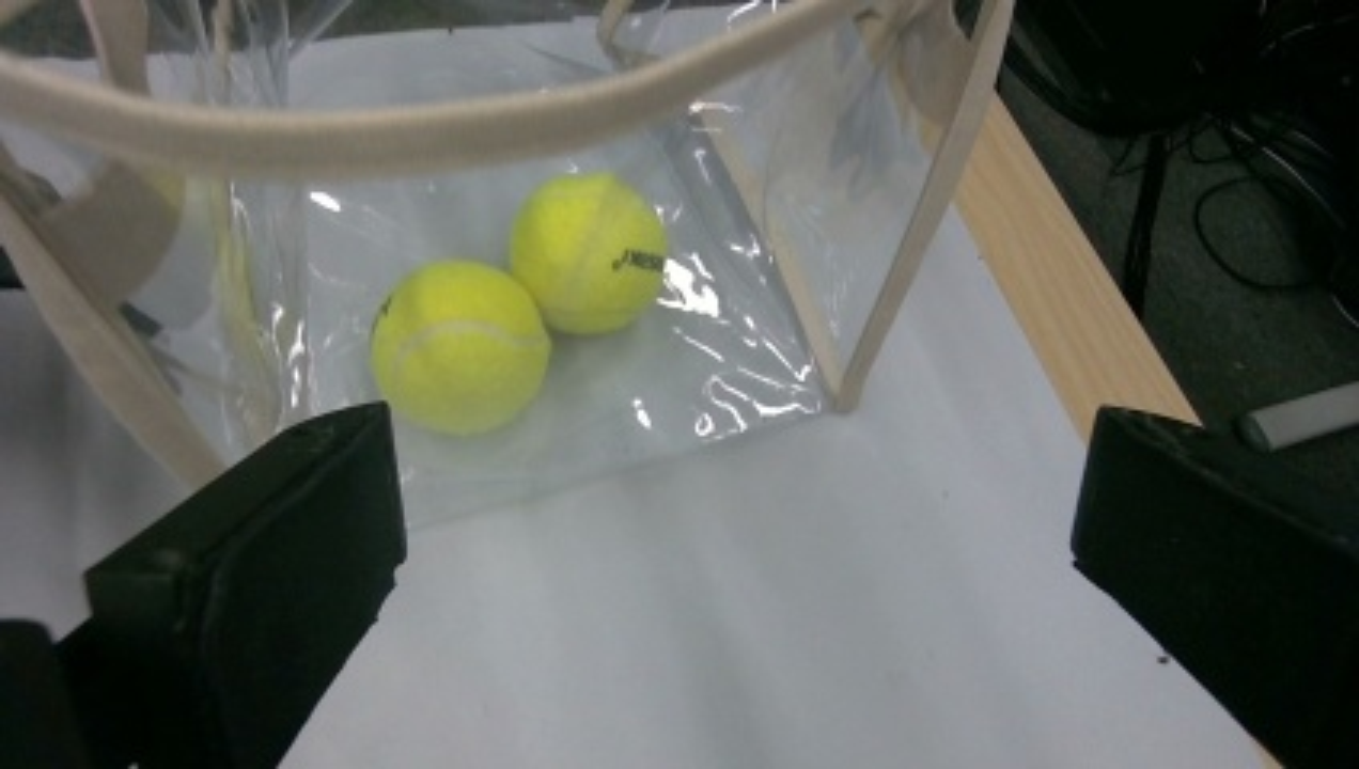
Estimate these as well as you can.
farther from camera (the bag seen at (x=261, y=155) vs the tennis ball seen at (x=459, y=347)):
tennis ball
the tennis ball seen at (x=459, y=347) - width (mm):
63
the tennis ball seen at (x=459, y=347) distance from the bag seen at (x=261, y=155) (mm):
162
